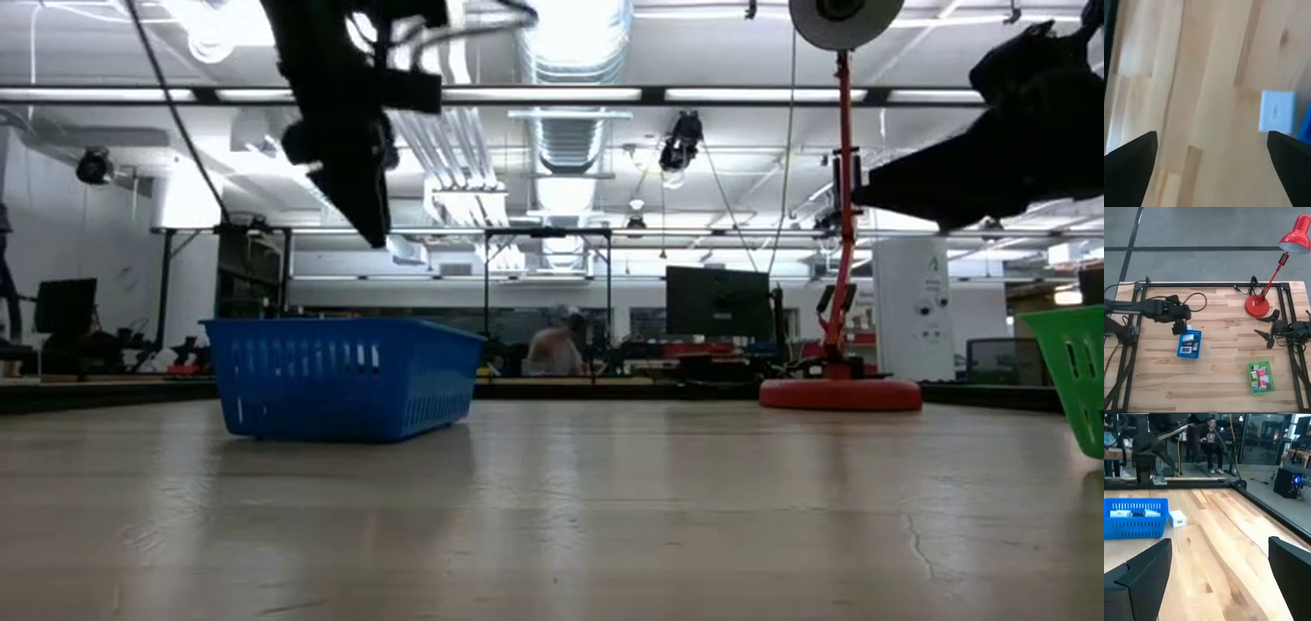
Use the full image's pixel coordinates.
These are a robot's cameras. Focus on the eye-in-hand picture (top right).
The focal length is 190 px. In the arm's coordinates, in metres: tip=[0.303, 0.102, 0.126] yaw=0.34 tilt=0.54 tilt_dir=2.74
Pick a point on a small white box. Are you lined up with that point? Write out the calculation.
Small white box: at (1278, 112)
Going straight down, the gripper lands at: (1250, 120)
Error right in the picture ≈ 0.033 m
Error up in the picture ≈ 0.010 m
Picture right, in the arm's axes = (cos(yaw), sin(yaw)) = (cos(0.34), sin(0.34)) = (0.943, 0.333)
Picture up, in the arm's axes = (-sin(yaw), cos(yaw)) = (-0.333, 0.943)
Move = error right × picture right + error up × picture up = 0.033 × (0.943, 0.333) + 0.010 × (-0.333, 0.943) = (0.028, 0.020) m
Target = tip + move = (0.303, 0.102) + (0.028, 0.020) = (0.331, 0.122) m
Length of the move = √(0.028² + 0.020²) = 0.034 m
Lined up (within 0.02 m)? 0.034 ≥ 0.02, so no
